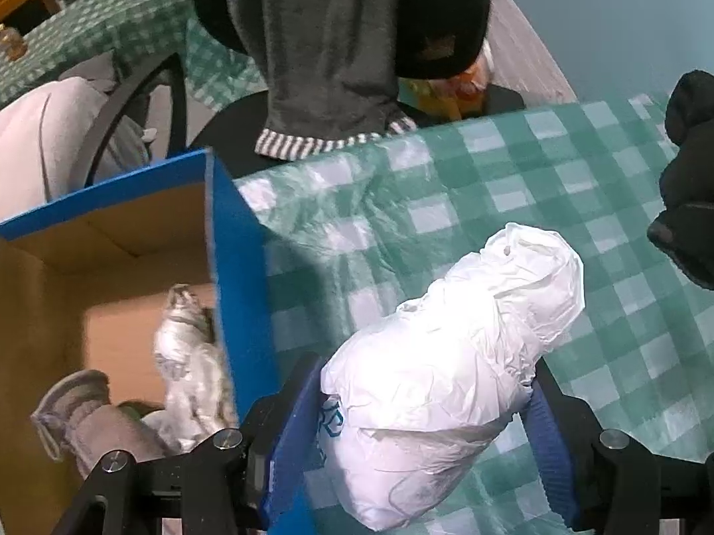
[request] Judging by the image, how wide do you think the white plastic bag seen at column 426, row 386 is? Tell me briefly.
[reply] Close to 39 mm.
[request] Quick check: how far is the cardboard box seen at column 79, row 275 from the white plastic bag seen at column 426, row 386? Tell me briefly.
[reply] ~367 mm
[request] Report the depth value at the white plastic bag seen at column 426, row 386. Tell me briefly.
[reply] 84 mm from the camera.
